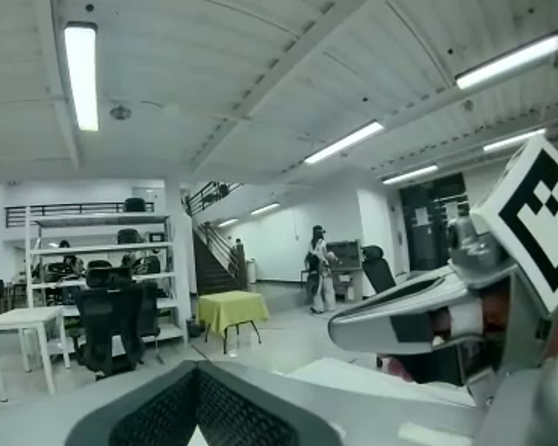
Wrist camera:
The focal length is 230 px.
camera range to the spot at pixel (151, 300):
2.0 meters
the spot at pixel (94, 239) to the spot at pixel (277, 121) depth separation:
2.3 meters
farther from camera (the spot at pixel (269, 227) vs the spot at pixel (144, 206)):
the spot at pixel (269, 227)
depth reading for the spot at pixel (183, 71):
1.9 meters
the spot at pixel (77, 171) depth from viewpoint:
2.6 meters
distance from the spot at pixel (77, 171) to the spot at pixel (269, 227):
4.9 meters
